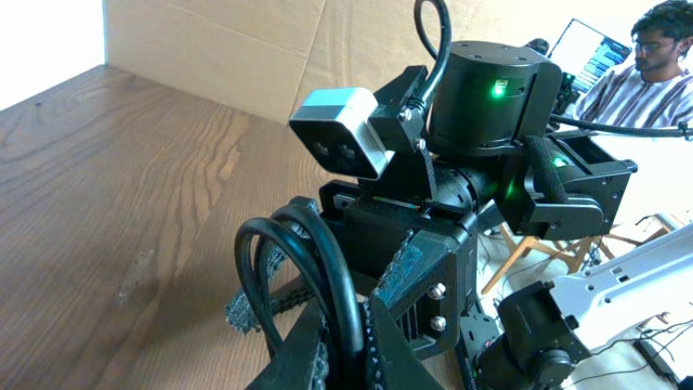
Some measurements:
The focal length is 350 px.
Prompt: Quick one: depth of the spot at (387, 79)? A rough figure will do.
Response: Roughly 31 inches

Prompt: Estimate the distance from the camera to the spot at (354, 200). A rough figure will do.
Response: Roughly 8 inches

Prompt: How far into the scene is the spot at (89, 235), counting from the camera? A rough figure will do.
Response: Roughly 17 inches

